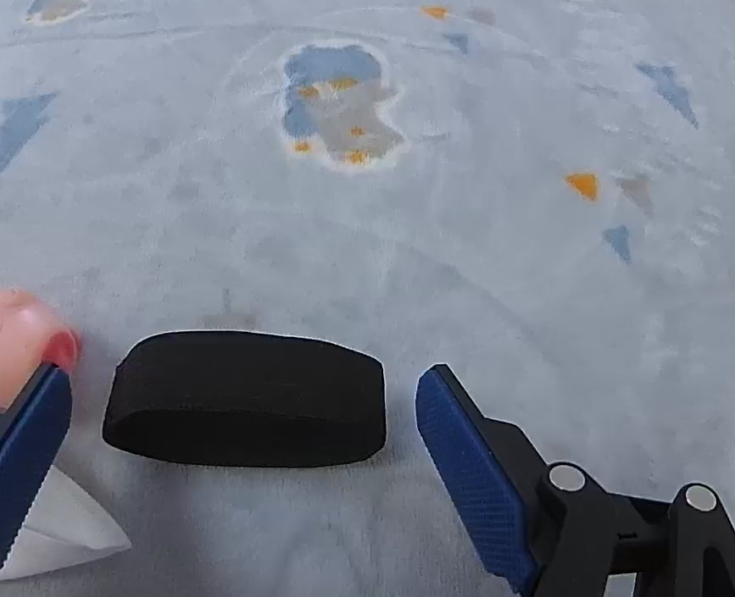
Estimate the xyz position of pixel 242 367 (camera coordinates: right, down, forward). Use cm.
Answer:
(-2.6, 1.5, 10.8)

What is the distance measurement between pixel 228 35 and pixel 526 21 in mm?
172

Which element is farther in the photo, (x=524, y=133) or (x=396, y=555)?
(x=524, y=133)

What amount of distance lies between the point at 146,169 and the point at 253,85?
6.5cm

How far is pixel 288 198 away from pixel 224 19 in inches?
5.24

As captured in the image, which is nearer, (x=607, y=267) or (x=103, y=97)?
(x=607, y=267)

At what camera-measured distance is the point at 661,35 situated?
0.939 feet

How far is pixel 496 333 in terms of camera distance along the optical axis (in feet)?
0.525

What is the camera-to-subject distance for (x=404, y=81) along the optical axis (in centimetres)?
22.0

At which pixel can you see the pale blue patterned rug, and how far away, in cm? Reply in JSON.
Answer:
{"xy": [414, 173], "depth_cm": 19.1}

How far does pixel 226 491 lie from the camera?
12.7cm

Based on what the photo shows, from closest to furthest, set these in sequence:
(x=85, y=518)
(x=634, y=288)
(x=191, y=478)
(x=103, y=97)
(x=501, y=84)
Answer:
(x=85, y=518) < (x=191, y=478) < (x=634, y=288) < (x=103, y=97) < (x=501, y=84)

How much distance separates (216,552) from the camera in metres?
0.118

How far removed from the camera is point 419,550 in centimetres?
12.5

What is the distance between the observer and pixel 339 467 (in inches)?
5.29

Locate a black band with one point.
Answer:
(244,411)

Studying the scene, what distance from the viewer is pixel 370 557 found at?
123 mm

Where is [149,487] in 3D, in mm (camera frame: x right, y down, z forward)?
(-55, 52, 124)

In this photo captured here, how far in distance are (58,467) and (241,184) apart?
11.5 cm
